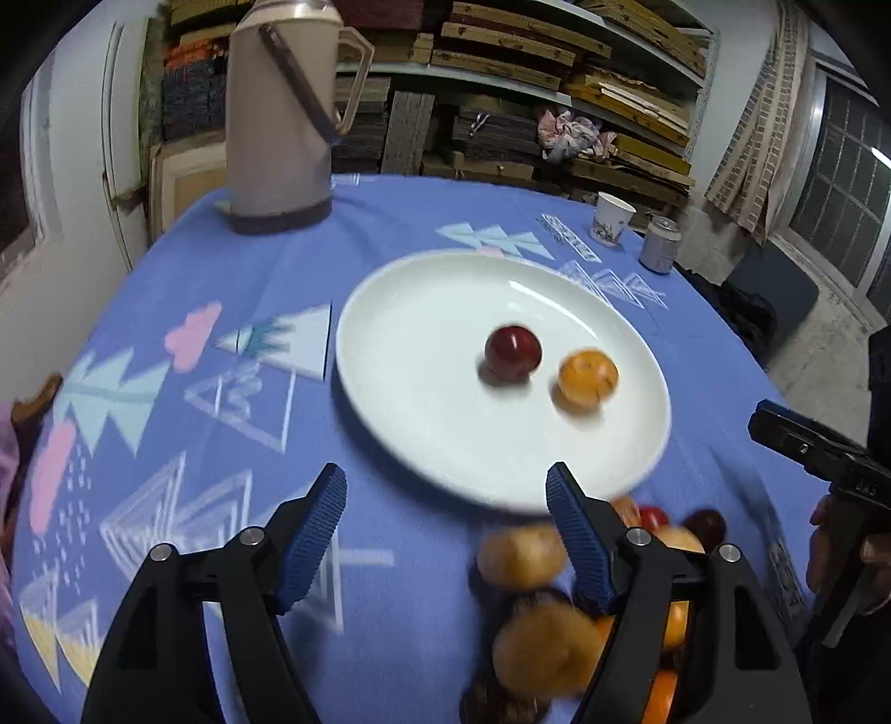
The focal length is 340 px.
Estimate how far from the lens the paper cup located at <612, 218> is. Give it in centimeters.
I'd say 49.3 cm.
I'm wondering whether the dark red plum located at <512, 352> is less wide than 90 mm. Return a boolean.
True
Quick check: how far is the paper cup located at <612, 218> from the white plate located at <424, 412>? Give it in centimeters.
About 50.3 cm, straight-line.
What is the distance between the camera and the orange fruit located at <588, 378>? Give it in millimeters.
Approximately 221 mm.
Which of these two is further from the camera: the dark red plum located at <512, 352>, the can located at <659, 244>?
That would be the can.
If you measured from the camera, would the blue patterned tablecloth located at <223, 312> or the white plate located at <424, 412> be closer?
It's the white plate.
